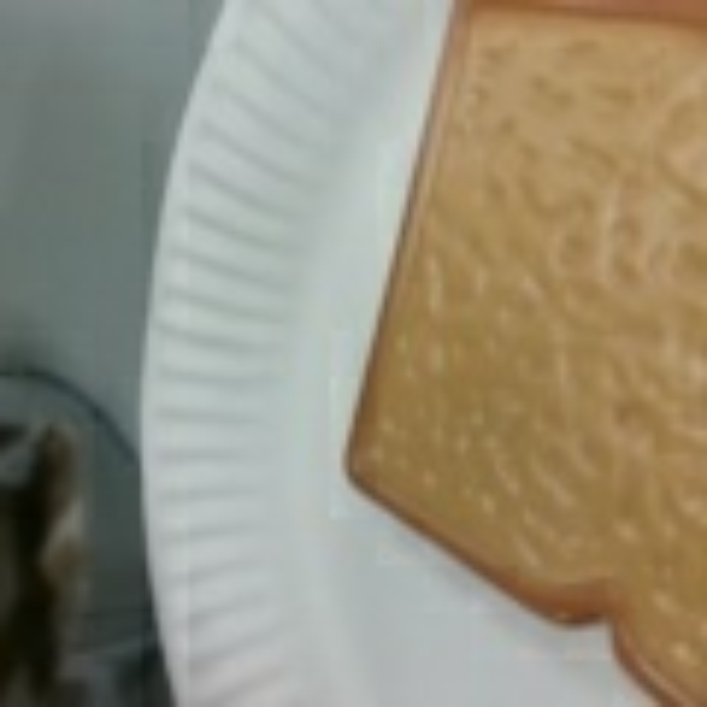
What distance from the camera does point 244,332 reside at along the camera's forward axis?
189 mm

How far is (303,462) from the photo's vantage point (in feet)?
0.611

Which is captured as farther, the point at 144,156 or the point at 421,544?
the point at 144,156

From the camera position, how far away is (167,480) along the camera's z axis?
197mm

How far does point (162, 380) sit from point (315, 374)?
3.8 cm

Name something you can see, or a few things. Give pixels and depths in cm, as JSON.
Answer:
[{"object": "toast", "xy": [574, 309], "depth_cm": 11.9}]

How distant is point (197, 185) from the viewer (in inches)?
7.36

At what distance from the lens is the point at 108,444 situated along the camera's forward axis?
9.93 inches

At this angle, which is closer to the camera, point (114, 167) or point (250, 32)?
point (250, 32)

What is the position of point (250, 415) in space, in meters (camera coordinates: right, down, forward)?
(-0.028, 0.007, 0.190)

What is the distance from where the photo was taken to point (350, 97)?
165 mm

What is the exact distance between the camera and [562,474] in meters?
0.121

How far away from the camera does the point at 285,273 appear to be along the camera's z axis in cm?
18.3

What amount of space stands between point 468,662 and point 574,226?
7.8cm

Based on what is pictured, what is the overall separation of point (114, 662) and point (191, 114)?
5.06 inches

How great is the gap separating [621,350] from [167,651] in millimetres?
126

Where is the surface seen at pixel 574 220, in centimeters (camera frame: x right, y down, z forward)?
(2.5, -2.1, 11.9)

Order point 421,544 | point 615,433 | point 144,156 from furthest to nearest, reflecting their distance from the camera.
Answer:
point 144,156 → point 421,544 → point 615,433
